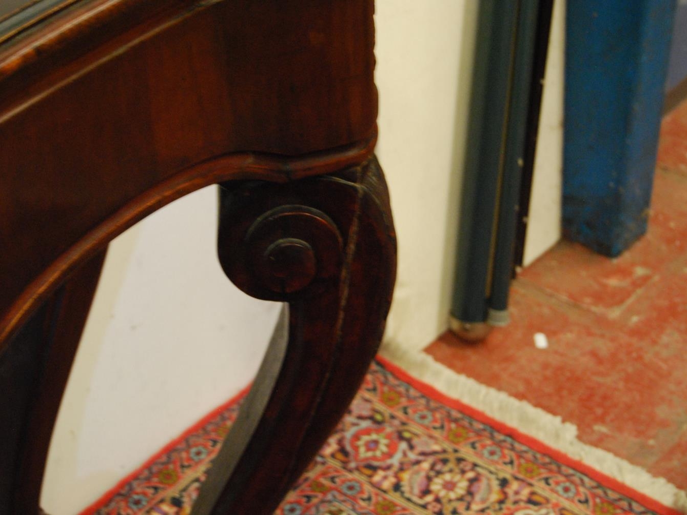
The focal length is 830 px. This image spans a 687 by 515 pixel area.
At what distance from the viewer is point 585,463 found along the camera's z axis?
1.36 meters

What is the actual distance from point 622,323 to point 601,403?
0.92 feet

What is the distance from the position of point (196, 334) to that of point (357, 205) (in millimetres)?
842

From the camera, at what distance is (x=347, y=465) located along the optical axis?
1360mm

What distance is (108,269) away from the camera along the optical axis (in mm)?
1149

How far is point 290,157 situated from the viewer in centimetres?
51

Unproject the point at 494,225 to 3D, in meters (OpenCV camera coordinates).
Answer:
(0.29, -0.06, 1.60)

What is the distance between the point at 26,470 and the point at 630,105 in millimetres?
1378

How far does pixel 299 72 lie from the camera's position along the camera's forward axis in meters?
0.48

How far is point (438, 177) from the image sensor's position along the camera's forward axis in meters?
1.55

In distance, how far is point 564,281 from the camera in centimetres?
191

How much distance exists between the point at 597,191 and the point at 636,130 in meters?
0.18

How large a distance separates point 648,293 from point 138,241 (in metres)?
1.19

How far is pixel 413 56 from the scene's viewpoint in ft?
4.41

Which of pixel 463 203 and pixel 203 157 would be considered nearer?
pixel 203 157

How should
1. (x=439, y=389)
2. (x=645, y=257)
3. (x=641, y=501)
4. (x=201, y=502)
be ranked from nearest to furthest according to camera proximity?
(x=201, y=502) → (x=641, y=501) → (x=439, y=389) → (x=645, y=257)

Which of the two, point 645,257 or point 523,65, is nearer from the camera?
point 523,65

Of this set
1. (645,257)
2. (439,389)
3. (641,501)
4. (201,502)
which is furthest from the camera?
(645,257)

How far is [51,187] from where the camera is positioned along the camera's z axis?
42 centimetres

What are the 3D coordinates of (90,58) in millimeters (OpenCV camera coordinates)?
(-125, -98, 409)

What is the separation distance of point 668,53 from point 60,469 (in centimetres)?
145

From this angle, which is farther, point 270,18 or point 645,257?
point 645,257

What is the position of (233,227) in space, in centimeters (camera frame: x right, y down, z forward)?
(-7, -2, 53)
